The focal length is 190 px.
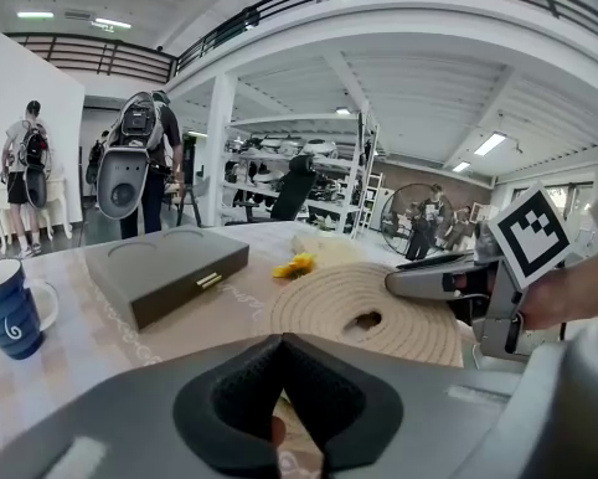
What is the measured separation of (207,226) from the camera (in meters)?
2.66

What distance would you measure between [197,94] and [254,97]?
4.018 ft

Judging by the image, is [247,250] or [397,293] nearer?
[397,293]

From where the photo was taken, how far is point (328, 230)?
61.4 cm

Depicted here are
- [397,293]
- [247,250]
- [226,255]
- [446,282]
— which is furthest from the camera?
[247,250]

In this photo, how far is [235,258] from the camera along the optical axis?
1.059 feet

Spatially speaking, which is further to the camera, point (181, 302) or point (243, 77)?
point (243, 77)

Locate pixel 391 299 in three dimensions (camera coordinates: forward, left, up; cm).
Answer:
(20.3, -10.9, -7.0)

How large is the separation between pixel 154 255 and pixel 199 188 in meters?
2.44

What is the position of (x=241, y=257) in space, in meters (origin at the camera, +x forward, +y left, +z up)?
(0.343, 0.109, -0.034)

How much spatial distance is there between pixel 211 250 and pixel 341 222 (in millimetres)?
1499

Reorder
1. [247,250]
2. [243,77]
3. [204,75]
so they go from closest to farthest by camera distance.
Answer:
[247,250]
[204,75]
[243,77]

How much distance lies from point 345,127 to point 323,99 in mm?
2073

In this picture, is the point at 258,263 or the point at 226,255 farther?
the point at 258,263

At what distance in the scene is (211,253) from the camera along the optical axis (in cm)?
29.0

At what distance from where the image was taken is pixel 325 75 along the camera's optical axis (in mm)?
2268

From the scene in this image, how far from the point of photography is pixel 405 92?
2.25 meters

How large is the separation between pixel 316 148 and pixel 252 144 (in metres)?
0.91

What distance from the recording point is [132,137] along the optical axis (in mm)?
871

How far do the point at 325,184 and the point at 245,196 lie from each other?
1583 mm

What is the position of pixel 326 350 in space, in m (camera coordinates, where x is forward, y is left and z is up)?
(0.082, -0.014, -0.054)

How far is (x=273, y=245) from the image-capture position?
0.52m

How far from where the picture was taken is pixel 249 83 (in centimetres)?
276.2
